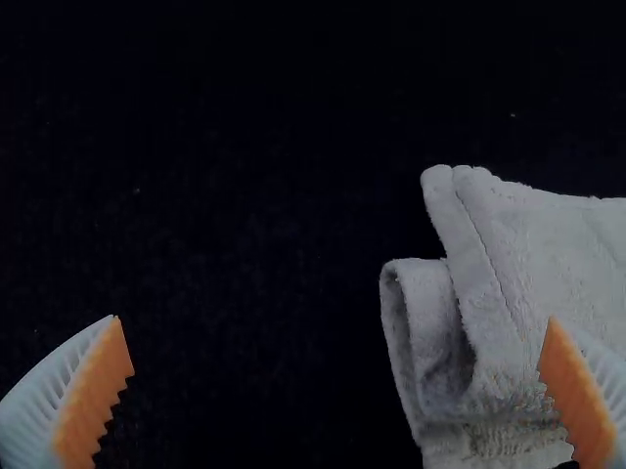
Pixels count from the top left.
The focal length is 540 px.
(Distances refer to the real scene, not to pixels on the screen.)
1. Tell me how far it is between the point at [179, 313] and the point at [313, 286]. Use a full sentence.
The point at [313, 286] lies at a distance from the point at [179, 313] of about 1.9 in.
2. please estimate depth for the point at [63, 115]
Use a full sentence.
The point at [63, 115] appears at a camera distance of 8.2 in.
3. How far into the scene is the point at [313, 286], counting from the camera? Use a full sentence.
Seen from the camera, the point at [313, 286] lies at a depth of 7.5 in.
